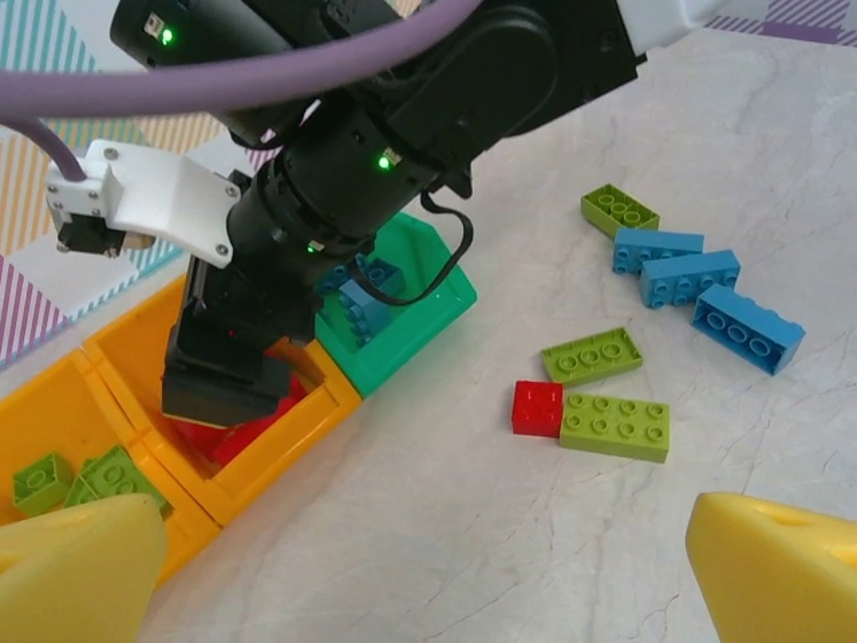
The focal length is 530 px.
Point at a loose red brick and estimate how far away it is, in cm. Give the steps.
Pixel: (537, 406)
Opposite edges: (535, 435), (539, 381)
Apparent span = sqrt((539 - 535)^2 + (435 - 381)^2) = 54 px
Real span: about 3.6 cm
Distance from the camera = focal length * real span / apparent span = 530 * 3.6 / 54 = 35.3 cm
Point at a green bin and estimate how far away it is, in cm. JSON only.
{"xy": [429, 315], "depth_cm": 39.3}
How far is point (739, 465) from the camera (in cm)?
31.3
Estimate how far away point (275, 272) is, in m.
0.248
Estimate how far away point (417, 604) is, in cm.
30.0
